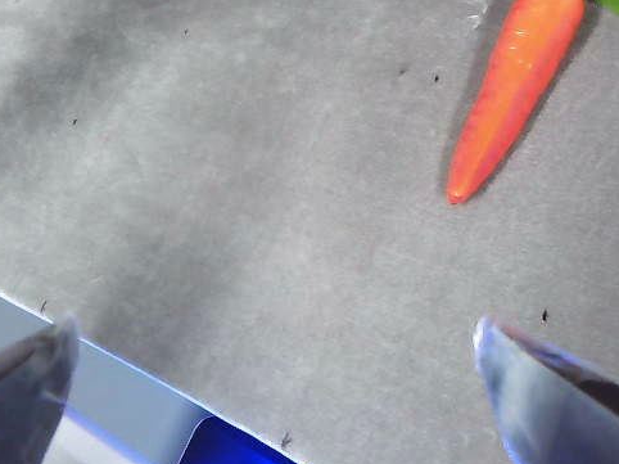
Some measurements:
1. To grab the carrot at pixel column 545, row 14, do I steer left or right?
right
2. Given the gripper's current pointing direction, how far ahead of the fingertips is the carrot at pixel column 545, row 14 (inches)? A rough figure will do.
9
